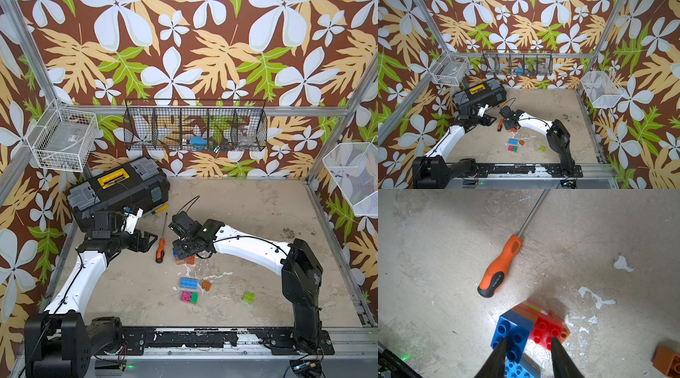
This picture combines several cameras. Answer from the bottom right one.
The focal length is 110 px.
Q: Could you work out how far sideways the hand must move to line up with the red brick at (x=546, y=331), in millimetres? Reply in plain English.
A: The sideways correction needed to align the end effector with the red brick at (x=546, y=331) is 21 mm to the right.
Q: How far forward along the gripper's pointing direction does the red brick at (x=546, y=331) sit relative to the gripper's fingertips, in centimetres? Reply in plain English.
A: Along the gripper's pointing direction, the red brick at (x=546, y=331) lies ahead of the fingertips by 2.9 cm.
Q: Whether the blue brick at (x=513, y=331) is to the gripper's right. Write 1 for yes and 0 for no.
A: 0
